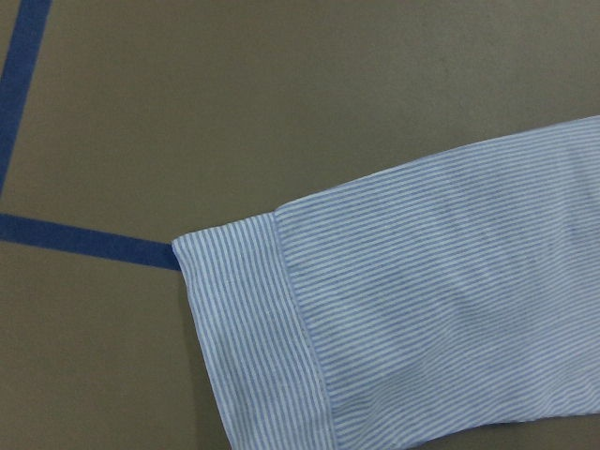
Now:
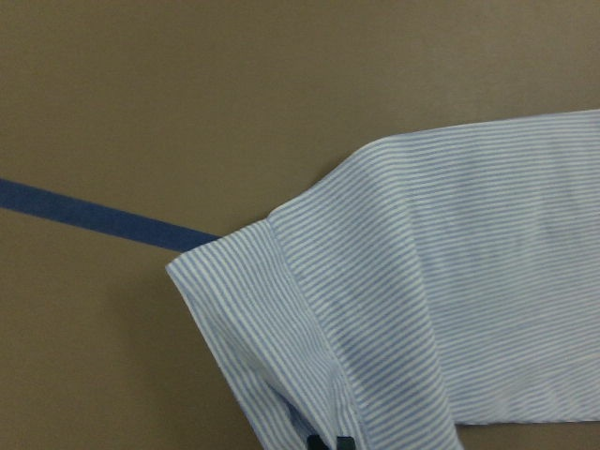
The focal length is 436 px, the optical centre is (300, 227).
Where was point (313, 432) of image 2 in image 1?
out of view
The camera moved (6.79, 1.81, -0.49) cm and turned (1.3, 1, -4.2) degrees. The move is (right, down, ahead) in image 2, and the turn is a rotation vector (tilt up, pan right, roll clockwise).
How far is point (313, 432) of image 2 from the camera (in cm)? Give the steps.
Same point in image 1: out of view, so can't triangulate
Depth by eye ≈ 17.8 cm
